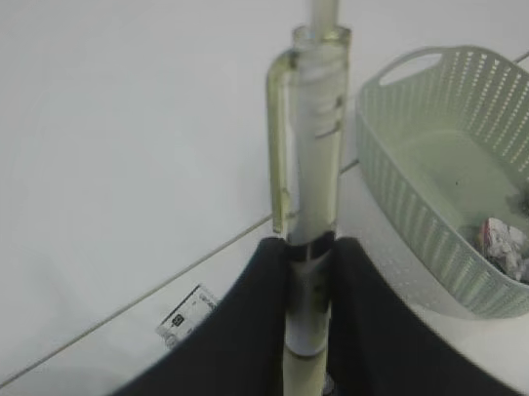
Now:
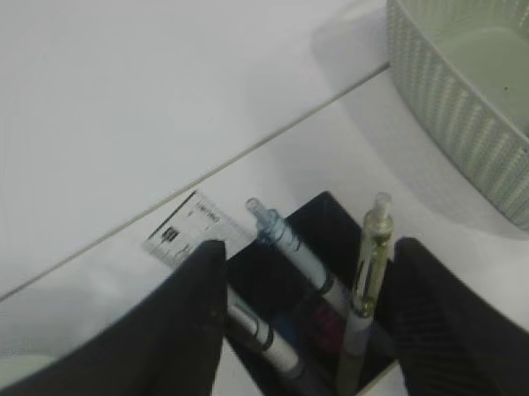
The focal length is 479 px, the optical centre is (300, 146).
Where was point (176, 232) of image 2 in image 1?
[182, 318]
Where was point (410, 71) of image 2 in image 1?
[374, 172]
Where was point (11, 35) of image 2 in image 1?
[32, 129]
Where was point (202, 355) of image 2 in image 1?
on the gripper
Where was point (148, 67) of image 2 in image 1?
[152, 159]
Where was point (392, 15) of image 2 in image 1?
[358, 126]
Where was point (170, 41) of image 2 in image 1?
[172, 136]
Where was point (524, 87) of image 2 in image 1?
[472, 181]
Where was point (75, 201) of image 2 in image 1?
[85, 281]
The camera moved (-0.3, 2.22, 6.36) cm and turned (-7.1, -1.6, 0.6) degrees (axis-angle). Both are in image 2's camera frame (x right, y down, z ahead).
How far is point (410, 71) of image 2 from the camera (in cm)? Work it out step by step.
Same point in image 1: (374, 172)
Lens distortion: small
With the camera's turn undone = (374, 172) rotated by (7.1, 1.6, -0.6) degrees = (388, 112)
Parallax in y = 112 - 71 = 41 px
Pixels from centre = 112 - 146 = -34 px
Depth = (focal length × move down - pixels from centre × move ahead) / parallax = (479 × 2.22 - (-34) × 6.36) / 41 = (1063.38 - (-216.24)) / 41 = 1279.62 / 41 = 31.2 cm
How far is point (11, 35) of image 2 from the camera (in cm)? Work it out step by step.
Same point in image 1: (32, 129)
Lens distortion: small
With the camera's turn undone = (32, 129) rotated by (7.1, 1.6, -0.6) degrees = (46, 72)
Parallax in y = 72 - 35 = 37 px
Pixels from centre = 72 - 146 = -74 px
Depth = (focal length × move down - pixels from centre × move ahead) / parallax = (479 × 2.22 - (-74) × 6.36) / 37 = (1063.38 - (-470.64)) / 37 = 1534.02 / 37 = 41.5 cm
